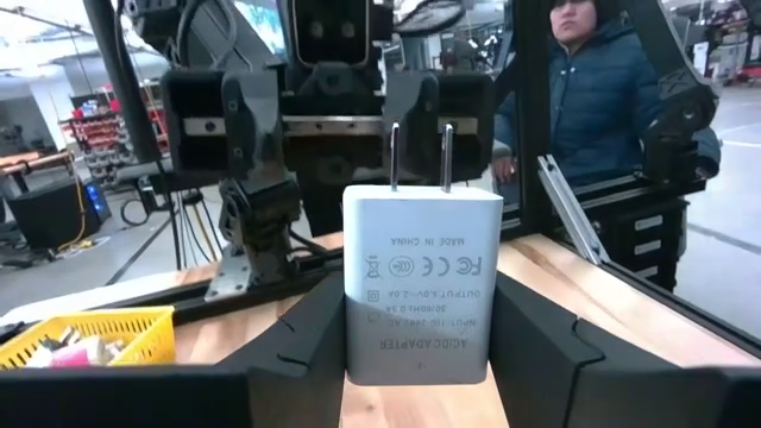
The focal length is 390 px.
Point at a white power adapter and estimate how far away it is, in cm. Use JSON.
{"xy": [421, 231], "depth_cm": 8.3}
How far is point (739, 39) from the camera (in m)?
3.923
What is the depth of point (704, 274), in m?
1.674
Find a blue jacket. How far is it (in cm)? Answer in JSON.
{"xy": [607, 105], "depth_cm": 109.4}
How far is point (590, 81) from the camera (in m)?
1.104
